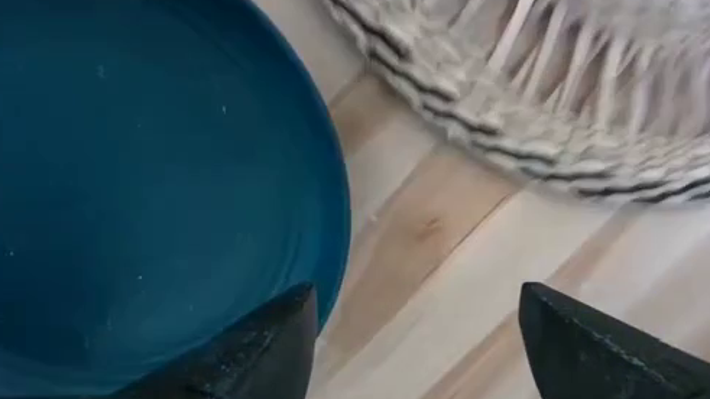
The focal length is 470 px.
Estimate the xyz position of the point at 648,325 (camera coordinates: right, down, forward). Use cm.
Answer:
(15.0, 6.5, 22.9)

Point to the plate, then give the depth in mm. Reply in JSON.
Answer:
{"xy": [99, 172], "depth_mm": 186}

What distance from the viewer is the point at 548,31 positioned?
18.1cm

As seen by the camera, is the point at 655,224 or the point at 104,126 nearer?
the point at 104,126

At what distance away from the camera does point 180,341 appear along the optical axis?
0.693 ft

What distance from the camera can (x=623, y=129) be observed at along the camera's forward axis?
0.195m

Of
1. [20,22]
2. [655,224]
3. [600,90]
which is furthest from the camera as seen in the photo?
[655,224]

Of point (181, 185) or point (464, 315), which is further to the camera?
point (464, 315)

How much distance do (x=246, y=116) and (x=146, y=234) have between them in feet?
0.213

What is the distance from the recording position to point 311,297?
0.099 meters

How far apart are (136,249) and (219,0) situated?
10.4cm

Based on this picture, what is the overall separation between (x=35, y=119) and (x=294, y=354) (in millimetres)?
153

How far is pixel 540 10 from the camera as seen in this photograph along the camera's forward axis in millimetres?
178

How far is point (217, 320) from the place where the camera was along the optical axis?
210mm

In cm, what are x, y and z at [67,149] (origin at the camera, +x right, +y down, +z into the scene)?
(-10.9, -1.9, 18.3)

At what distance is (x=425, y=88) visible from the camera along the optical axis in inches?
7.11

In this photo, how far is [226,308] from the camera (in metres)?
0.209
